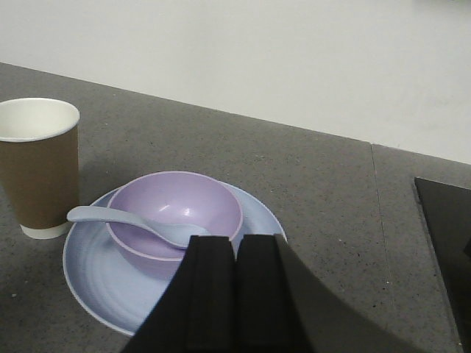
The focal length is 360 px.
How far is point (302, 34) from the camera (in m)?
0.617
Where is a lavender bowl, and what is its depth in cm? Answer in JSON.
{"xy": [164, 196], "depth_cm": 41.3}
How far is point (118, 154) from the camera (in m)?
0.542
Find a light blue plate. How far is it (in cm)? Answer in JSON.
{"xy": [115, 293], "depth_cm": 33.1}
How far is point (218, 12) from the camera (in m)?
0.635
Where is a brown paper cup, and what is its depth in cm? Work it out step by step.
Location: (38, 126)
Opposite edges: (39, 98), (39, 238)
Size in pixels = 238 − 98 = 140 px
Actual size ≈ 14.7 cm
Depth = focal length × actual size ÷ size in pixels = 360 × 14.7 ÷ 140 = 37.8 cm
